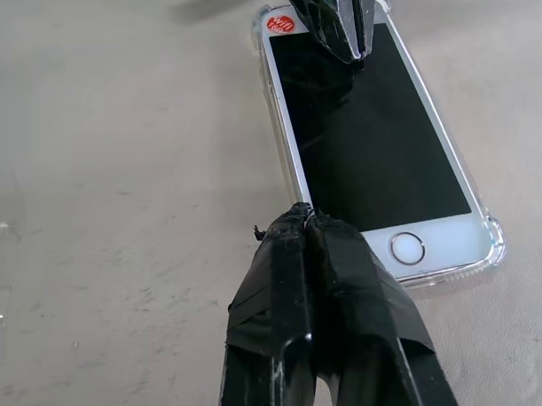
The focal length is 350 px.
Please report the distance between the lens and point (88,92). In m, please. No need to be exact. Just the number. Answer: 0.14
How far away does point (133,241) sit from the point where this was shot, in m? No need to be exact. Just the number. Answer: 0.12
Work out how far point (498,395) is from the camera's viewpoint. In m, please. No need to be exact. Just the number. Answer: 0.10
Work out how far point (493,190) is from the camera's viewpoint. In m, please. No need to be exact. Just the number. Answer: 0.12
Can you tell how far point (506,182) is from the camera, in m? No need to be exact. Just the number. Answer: 0.12
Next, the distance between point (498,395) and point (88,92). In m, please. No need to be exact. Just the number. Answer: 0.17
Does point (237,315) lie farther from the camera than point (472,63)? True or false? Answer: false
